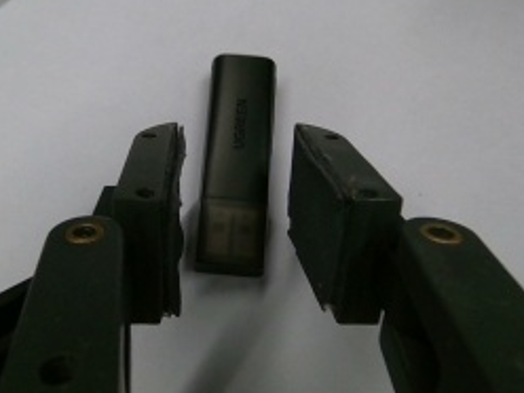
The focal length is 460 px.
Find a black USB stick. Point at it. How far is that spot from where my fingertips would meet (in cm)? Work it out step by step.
Where the fingertips would meet: at (244, 193), depth ≈ 11.4 cm
Black USB stick: at (244, 72), depth ≈ 12.7 cm
Ahead = object depth − fingertip depth = 12.7 − 11.4 = 1.3 cm
Right of the fingertips ≈ 0.1 cm
Down from the fingertips ≈ -3.2 cm
Straight-line distance = √(ahead² + right² + down²) = √(1.3² + 0.1² + (-3.2)²) = 3.5 cm
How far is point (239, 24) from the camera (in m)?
0.151
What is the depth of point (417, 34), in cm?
15.0
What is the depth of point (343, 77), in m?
0.140
